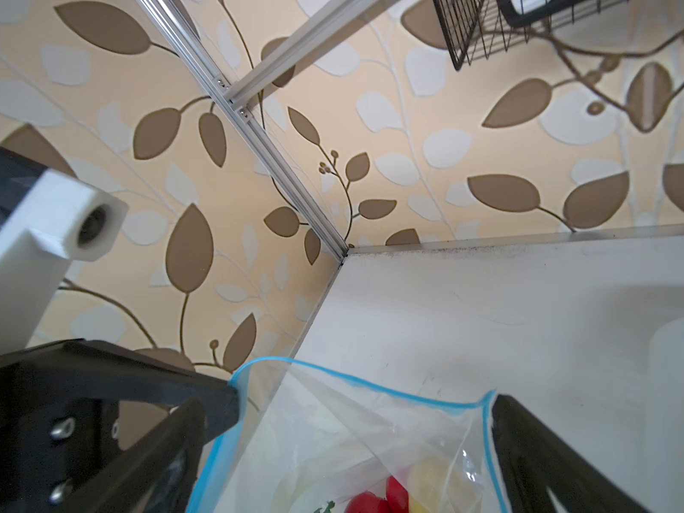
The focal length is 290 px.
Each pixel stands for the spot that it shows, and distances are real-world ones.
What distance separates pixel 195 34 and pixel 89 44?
163mm

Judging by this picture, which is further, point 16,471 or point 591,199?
point 591,199

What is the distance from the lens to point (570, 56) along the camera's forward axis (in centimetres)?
31.2

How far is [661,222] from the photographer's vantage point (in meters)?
0.39

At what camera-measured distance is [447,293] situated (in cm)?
50.1

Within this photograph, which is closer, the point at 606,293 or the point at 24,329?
the point at 24,329

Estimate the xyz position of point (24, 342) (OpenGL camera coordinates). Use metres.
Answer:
(-0.148, -0.037, -0.140)

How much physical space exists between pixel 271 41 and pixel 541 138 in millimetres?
436

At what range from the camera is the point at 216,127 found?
585mm

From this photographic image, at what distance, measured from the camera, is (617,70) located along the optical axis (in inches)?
11.91

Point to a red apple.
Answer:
(372, 503)

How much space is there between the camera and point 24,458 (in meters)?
0.11

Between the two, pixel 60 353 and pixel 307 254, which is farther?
pixel 307 254

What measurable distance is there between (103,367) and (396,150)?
481 mm

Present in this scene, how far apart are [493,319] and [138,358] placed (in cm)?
43.3

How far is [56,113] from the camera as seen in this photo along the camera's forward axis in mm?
420

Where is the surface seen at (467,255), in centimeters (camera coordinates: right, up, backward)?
(23.5, 0.3, -53.0)

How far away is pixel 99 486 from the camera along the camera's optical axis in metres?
0.06
